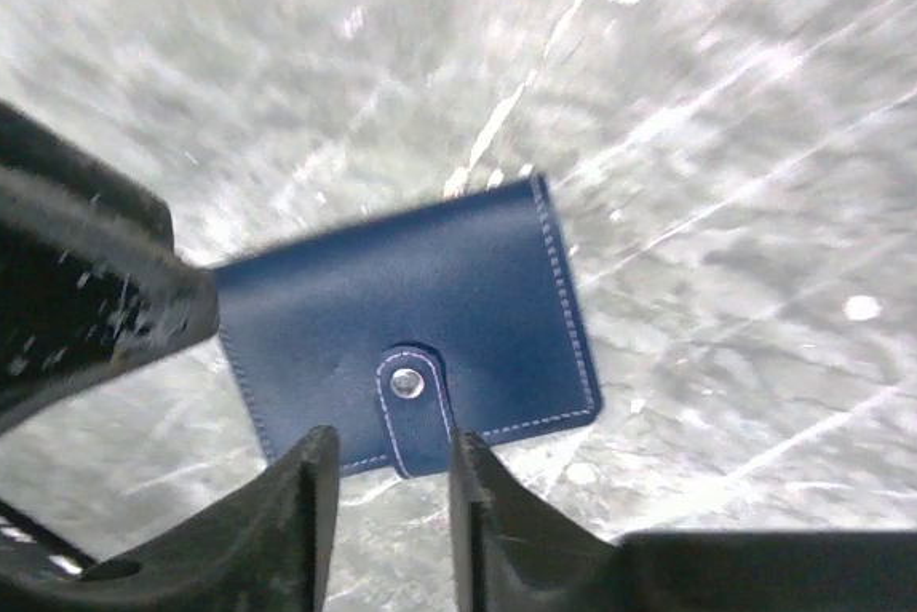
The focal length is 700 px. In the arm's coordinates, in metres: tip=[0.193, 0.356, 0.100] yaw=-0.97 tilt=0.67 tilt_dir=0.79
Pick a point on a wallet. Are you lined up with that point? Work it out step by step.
Wallet: pixel (404, 331)
Going straight down, the gripper lands at: (429, 383)
Offset right in the image ≈ -0.007 m
Offset up in the image ≈ 0.016 m
Image right, in the arm's axes = (cos(yaw), sin(yaw)) = (cos(-0.97), sin(-0.97)) = (0.565, -0.825)
Image up, in the arm's axes = (-sin(yaw), cos(yaw)) = (0.825, 0.565)
Move = offset right * image right + offset up * image up = -0.007 * (0.565, -0.825) + 0.016 * (0.825, 0.565) = (0.009, 0.015) m
Target = tip + move = (0.193, 0.356) + (0.009, 0.015) = (0.202, 0.371) m
Length of the move = sqrt(0.009^2 + 0.015^2) = 0.017 m
Lined up (within 0.02 m)? 0.017 < 0.02, so yes
